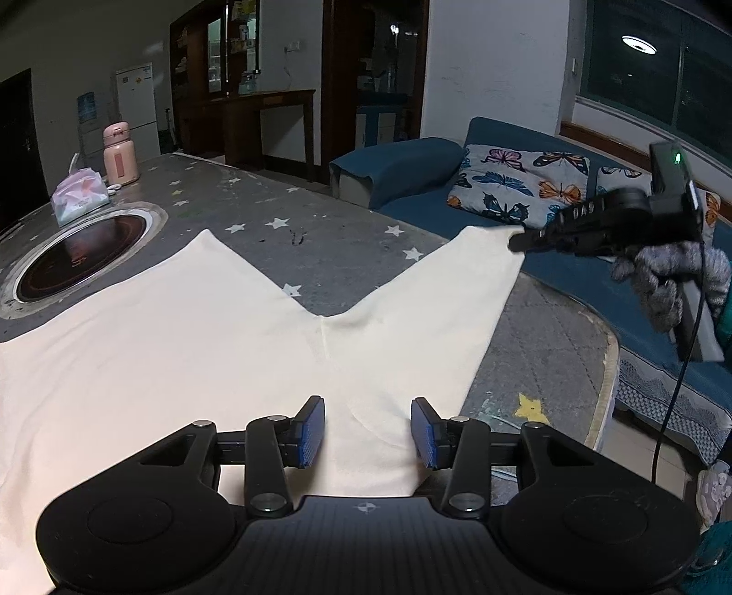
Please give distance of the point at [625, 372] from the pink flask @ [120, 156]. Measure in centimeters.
145.9 cm
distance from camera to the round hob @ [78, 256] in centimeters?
34.5 cm
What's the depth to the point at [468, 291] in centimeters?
27.9 cm
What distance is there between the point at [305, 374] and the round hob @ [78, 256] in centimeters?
42.0 cm
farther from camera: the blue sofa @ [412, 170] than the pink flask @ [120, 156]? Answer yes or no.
yes
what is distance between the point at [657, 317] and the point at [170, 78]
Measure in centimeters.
531.9 cm
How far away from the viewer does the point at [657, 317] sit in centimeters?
19.3 cm
